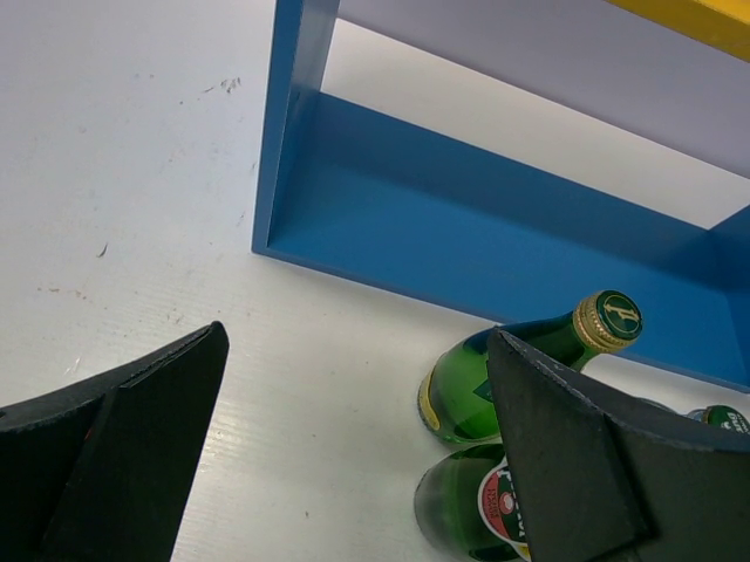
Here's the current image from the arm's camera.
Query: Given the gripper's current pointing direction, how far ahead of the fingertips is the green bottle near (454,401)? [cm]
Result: 4.9 cm
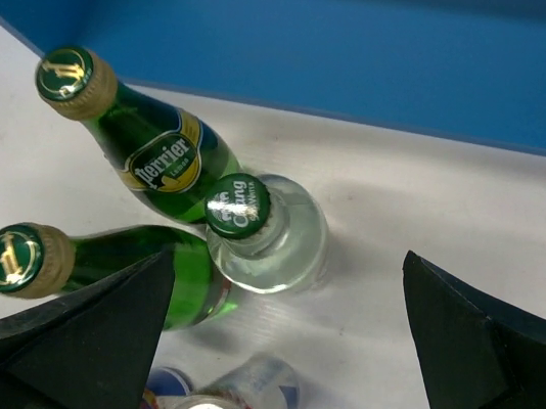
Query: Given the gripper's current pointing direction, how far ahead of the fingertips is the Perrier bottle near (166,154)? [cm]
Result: 7.7 cm
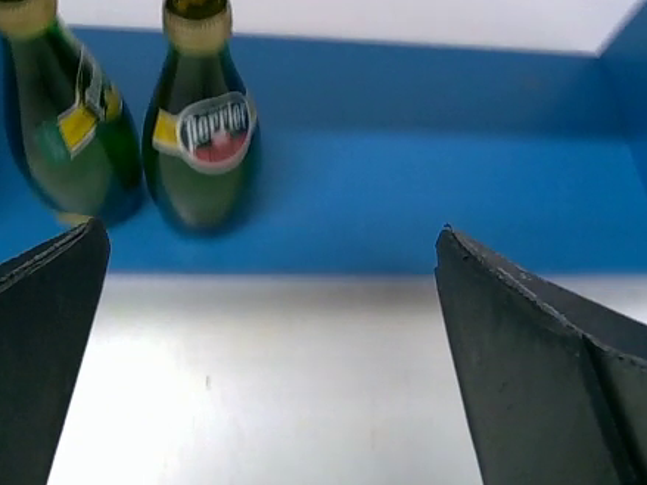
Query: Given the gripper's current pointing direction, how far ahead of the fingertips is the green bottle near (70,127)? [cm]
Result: 11.0 cm
